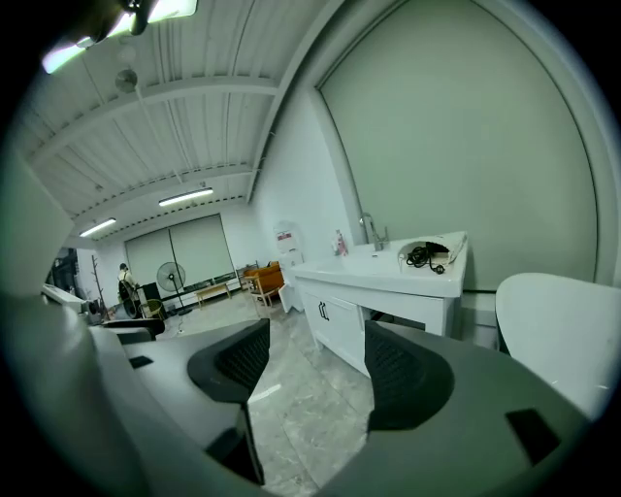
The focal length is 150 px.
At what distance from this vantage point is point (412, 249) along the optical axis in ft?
1.762

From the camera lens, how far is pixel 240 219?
167.88 inches

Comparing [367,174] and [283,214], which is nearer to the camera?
[367,174]

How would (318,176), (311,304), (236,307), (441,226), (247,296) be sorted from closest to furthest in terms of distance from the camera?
(441,226) < (311,304) < (318,176) < (236,307) < (247,296)

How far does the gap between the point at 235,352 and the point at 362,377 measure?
3.600 feet

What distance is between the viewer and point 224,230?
4.076m

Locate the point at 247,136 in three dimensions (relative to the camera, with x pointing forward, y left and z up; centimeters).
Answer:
(207.9, 111.1, 194.1)

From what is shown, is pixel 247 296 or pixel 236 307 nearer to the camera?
pixel 236 307

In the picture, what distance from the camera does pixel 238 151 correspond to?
2.397 m

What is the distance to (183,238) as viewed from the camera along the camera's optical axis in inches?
140.25

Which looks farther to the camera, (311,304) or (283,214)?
(283,214)

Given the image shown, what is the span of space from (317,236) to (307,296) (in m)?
0.759

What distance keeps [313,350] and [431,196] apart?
1466 millimetres

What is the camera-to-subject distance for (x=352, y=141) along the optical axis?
108.2 centimetres

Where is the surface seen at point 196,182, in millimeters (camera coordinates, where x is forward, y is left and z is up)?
(2712, 2657, 1493)

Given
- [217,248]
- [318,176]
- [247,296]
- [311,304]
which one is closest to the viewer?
[311,304]

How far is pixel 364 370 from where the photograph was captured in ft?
2.126

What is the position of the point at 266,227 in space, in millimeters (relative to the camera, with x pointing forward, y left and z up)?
(3468, 1105, 488)

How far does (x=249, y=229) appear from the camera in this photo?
4349 millimetres

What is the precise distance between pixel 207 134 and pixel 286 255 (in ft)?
7.613

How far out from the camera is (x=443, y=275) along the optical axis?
1.027 ft

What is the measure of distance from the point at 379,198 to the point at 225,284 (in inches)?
165.89

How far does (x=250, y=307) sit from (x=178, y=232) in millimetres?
3381
